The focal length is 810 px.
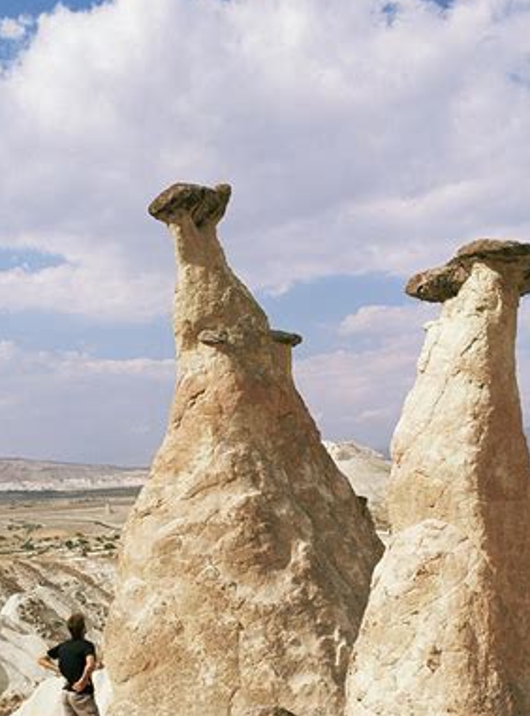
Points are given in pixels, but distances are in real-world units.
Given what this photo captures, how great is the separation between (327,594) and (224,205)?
20.5 feet

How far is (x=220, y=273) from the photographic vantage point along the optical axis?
12842 millimetres

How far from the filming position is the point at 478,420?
23.0 feet

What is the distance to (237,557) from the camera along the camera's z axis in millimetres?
10865

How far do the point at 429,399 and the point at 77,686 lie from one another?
14.5ft

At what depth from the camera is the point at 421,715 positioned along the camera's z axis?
651 centimetres

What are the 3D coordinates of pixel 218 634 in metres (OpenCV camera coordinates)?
(-0.61, 3.67, 10.48)

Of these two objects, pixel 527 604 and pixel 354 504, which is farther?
pixel 354 504

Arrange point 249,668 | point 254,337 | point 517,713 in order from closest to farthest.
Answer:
point 517,713, point 249,668, point 254,337

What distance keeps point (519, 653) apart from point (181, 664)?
17.6 feet

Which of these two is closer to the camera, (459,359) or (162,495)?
(459,359)

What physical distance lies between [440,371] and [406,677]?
2.75 m

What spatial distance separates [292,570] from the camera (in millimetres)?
10820

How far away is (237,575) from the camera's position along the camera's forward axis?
35.3ft

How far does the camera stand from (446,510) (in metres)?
7.04

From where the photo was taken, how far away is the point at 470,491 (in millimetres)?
6926

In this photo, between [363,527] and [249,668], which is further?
[363,527]

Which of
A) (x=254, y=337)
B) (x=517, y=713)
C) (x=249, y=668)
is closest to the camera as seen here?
(x=517, y=713)

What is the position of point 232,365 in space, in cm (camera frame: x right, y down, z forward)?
(-48, 13, 1216)

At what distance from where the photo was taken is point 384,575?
740 centimetres

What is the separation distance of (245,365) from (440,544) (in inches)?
228

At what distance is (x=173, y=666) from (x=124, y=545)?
2.10 meters

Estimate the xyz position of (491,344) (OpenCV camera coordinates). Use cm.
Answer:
(203, -12, 715)
